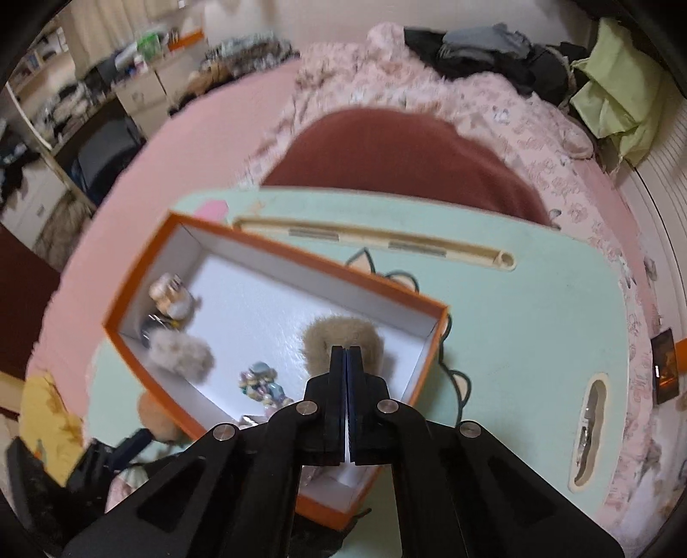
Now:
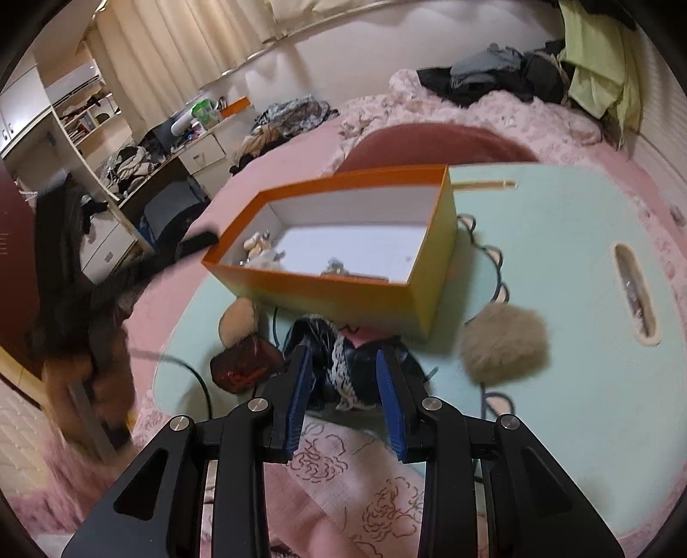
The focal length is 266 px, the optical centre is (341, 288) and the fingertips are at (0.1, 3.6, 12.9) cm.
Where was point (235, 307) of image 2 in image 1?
[151, 402]
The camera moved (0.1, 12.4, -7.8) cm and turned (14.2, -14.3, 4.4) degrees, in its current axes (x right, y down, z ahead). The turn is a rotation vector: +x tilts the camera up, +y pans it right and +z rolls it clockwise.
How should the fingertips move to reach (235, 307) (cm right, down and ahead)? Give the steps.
In image 1: (151, 402)
Lens distortion: too large to triangulate
Estimated depth ≈ 24.7 cm
Right of the camera ≈ -10.5 cm
Down from the camera ≈ 1.9 cm
From the fingertips = (right, down, depth) - fingertips = (-10.5, 1.9, 24.7) - (0.1, 3.6, 12.9) = (-10.6, -1.7, 11.8) cm
If I closed now, would that point be between the fingertips? no
